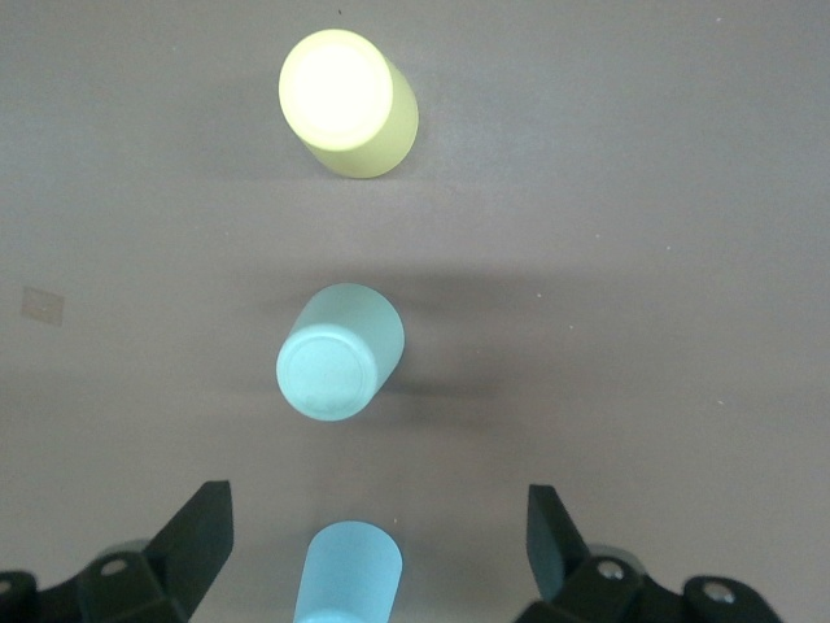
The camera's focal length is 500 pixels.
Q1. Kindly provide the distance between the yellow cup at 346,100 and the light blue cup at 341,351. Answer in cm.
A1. I'd say 12.7 centimeters.

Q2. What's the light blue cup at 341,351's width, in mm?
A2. 60 millimeters

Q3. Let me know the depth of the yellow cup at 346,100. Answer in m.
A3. It's about 0.244 meters away.

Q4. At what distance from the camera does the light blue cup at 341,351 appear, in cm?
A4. Somewhere near 26.9 centimeters.

